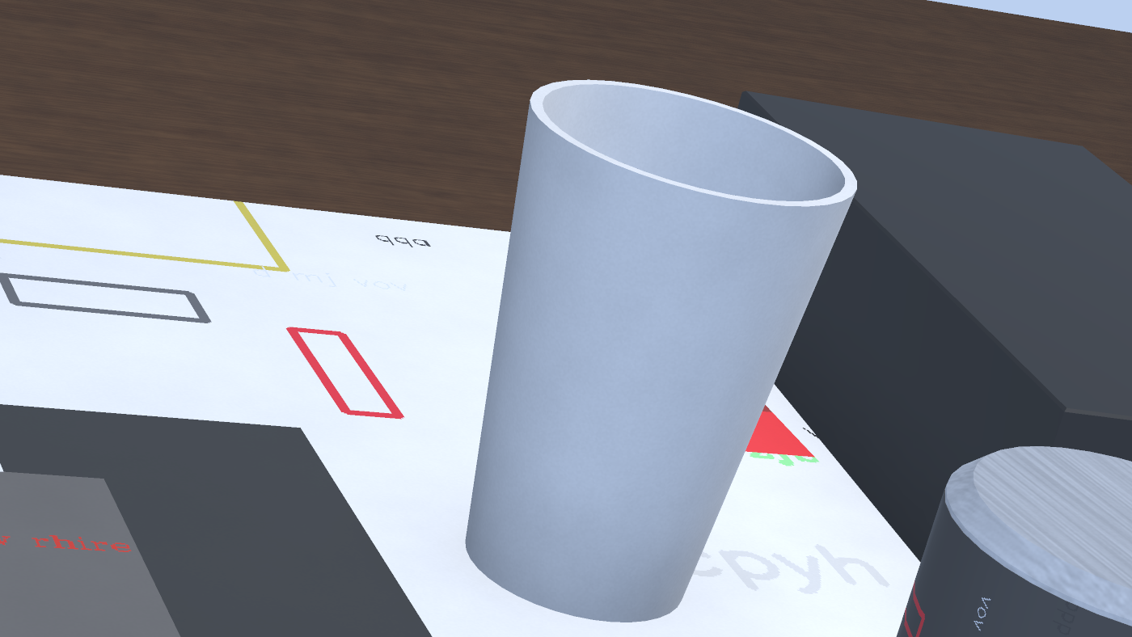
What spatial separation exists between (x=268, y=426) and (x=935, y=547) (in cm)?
26.5

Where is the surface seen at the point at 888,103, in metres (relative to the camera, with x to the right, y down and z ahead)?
(0.552, -0.369, 5.016)

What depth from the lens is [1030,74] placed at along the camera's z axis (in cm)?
548.8

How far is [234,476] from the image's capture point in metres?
0.731

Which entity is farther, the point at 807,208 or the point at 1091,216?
the point at 1091,216

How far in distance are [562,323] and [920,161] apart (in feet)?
0.862

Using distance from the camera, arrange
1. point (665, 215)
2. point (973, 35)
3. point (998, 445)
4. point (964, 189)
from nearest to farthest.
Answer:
1. point (665, 215)
2. point (998, 445)
3. point (964, 189)
4. point (973, 35)

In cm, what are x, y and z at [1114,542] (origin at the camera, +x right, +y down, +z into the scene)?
(10.0, 4.1, 53.4)

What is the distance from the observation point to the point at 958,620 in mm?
533

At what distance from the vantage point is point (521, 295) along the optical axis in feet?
2.262

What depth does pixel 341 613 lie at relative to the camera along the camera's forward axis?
26.64 inches

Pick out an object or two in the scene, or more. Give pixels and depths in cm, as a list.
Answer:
- cup (639,336): 67.3 cm

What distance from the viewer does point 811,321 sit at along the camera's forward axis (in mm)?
871

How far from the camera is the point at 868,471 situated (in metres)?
0.824

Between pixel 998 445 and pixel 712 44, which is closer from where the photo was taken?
pixel 998 445

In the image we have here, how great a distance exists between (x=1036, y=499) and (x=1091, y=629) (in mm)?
36

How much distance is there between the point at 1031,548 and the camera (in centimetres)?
52.3

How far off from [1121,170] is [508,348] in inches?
173.37
